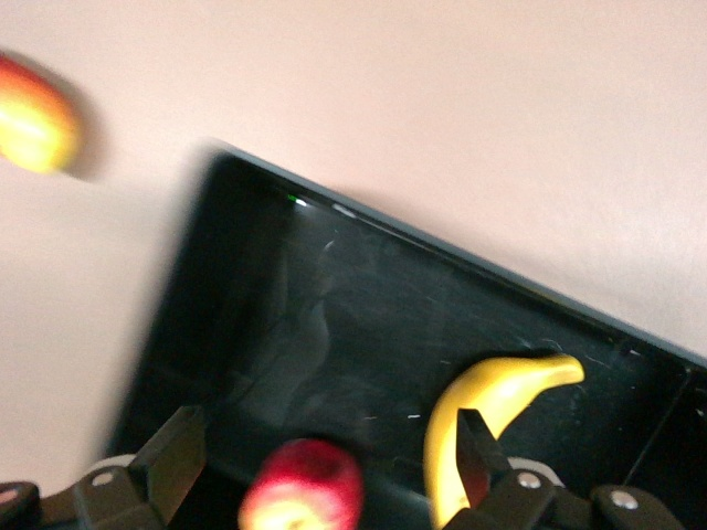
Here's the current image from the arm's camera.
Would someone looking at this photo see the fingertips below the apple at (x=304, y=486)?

No.

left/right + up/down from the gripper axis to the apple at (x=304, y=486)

Move 2.1 cm to the left and 7.4 cm down.

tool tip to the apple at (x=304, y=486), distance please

11.3 cm in a straight line.

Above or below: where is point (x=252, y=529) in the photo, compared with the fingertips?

Point (x=252, y=529) appears below the fingertips in the photo.

